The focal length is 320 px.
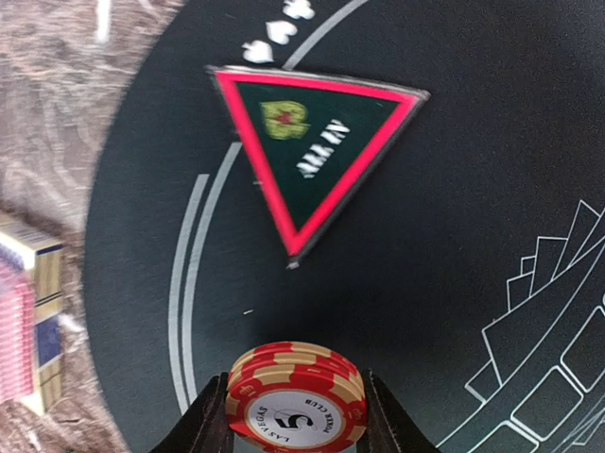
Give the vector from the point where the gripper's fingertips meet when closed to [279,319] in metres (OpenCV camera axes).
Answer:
(-0.005, -0.020, 0.016)

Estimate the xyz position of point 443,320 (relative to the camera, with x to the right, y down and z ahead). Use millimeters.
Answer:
(55, 34, 107)

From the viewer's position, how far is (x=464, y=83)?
96mm

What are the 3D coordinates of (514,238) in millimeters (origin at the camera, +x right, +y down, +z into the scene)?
(82, 4, 101)

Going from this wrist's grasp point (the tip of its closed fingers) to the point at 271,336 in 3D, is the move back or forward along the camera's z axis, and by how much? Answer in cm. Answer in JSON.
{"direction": "forward", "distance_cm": 1.7}

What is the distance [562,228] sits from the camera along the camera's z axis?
0.100m

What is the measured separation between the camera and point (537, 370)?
10.8cm

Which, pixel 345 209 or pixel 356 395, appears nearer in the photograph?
pixel 356 395

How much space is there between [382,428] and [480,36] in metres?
0.131

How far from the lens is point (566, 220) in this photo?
9.9 centimetres

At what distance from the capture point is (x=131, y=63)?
0.103 m

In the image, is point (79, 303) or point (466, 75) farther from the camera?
point (79, 303)

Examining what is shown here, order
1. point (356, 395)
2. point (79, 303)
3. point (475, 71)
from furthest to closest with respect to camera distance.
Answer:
point (79, 303)
point (475, 71)
point (356, 395)

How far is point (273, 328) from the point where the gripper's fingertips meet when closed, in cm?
2.4

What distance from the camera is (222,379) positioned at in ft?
0.285

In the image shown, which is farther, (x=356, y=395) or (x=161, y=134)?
(x=161, y=134)

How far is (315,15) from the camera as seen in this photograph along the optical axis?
9.6 cm

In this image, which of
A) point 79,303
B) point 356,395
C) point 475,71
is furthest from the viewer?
point 79,303

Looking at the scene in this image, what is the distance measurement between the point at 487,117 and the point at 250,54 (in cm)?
8.6

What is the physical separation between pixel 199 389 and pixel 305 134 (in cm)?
10.5

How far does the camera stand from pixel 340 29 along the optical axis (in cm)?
9.6

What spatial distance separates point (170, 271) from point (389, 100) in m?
0.093

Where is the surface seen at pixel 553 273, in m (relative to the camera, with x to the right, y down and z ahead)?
(0.106, 0.019, 0.102)

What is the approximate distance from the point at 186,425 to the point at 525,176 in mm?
134

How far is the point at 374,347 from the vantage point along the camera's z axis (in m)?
0.110

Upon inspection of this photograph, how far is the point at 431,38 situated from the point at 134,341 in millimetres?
162

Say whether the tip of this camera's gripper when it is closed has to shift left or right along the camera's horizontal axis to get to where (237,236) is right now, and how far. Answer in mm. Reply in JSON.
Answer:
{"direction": "left", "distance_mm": 19}
